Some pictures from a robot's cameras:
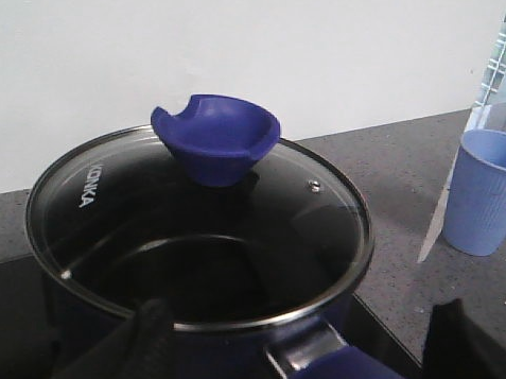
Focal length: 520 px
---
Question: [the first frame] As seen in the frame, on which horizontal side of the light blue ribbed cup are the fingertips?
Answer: left

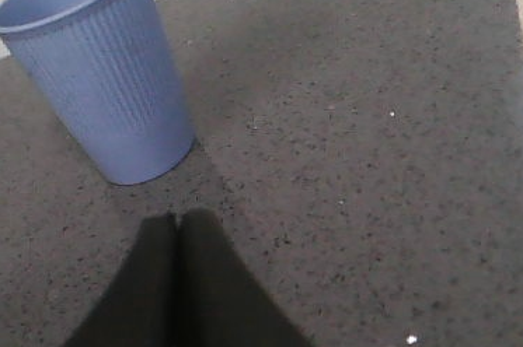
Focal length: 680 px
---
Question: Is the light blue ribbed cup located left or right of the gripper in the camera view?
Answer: left

